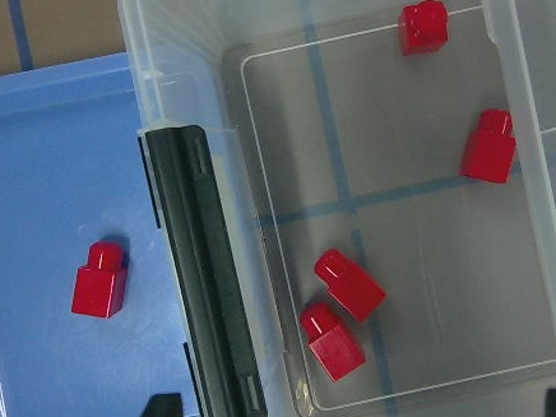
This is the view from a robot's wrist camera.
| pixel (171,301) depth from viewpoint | 51.0 cm |
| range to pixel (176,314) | 51.1 cm |
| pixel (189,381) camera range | 51.4 cm |
